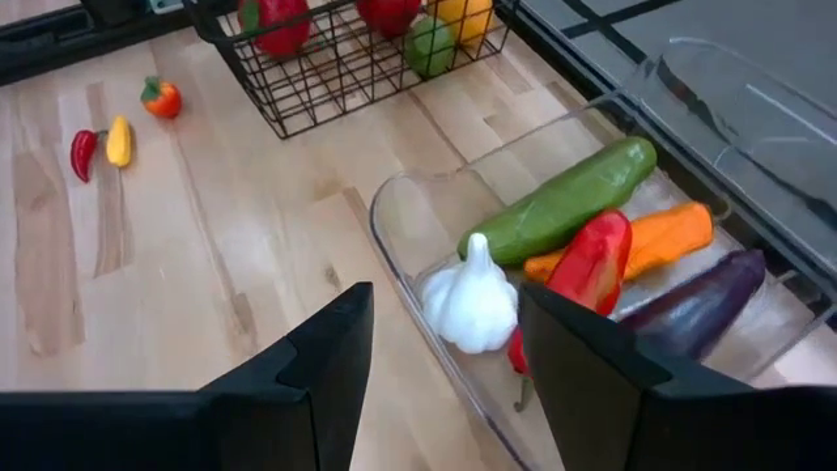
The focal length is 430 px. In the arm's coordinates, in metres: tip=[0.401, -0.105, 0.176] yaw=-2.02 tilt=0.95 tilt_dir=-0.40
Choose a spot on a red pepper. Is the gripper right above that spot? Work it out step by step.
Red pepper: pixel (83, 148)
Spot straight below the gripper: (453, 426)
Offset right in the image: about -0.317 m
Offset up in the image: about 0.222 m
Image right, in the arm's axes = (cos(yaw), sin(yaw)) = (cos(-2.02), sin(-2.02)) = (-0.434, -0.901)
Image up, in the arm's axes = (-sin(yaw), cos(yaw)) = (0.901, -0.434)
Move = offset right * image right + offset up * image up = -0.317 * (-0.434, -0.901) + 0.222 * (0.901, -0.434) = (0.338, 0.189) m
New position = tip + move = (0.401, -0.105) + (0.338, 0.189) = (0.739, 0.084) m
Length of the move = sqrt(0.338^2 + 0.189^2) = 0.387 m
Lined up (within 0.02 m)? 0.387 >= 0.02, so no
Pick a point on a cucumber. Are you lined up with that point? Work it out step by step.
Cucumber: pixel (536, 224)
Spot straight below the gripper: (453, 426)
Offset right in the image: about 0.060 m
Offset up in the image: about 0.115 m
Image right, in the arm's axes = (cos(yaw), sin(yaw)) = (cos(-2.02), sin(-2.02)) = (-0.434, -0.901)
Image up, in the arm's axes = (-sin(yaw), cos(yaw)) = (0.901, -0.434)
Move = offset right * image right + offset up * image up = 0.060 * (-0.434, -0.901) + 0.115 * (0.901, -0.434) = (0.078, -0.104) m
New position = tip + move = (0.401, -0.105) + (0.078, -0.104) = (0.479, -0.209) m
Length of the move = sqrt(0.078^2 + (-0.104)^2) = 0.130 m
Lined up (within 0.02 m)? 0.130 >= 0.02, so no
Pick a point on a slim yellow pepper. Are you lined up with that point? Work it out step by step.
Slim yellow pepper: pixel (120, 128)
Spot straight below the gripper: (453, 426)
Offset right in the image: about -0.288 m
Offset up in the image: about 0.243 m
Image right, in the arm's axes = (cos(yaw), sin(yaw)) = (cos(-2.02), sin(-2.02)) = (-0.434, -0.901)
Image up, in the arm's axes = (-sin(yaw), cos(yaw)) = (0.901, -0.434)
Move = offset right * image right + offset up * image up = -0.288 * (-0.434, -0.901) + 0.243 * (0.901, -0.434) = (0.344, 0.154) m
New position = tip + move = (0.401, -0.105) + (0.344, 0.154) = (0.745, 0.049) m
Length of the move = sqrt(0.344^2 + 0.154^2) = 0.377 m
Lined up (within 0.02 m)? 0.377 >= 0.02, so no
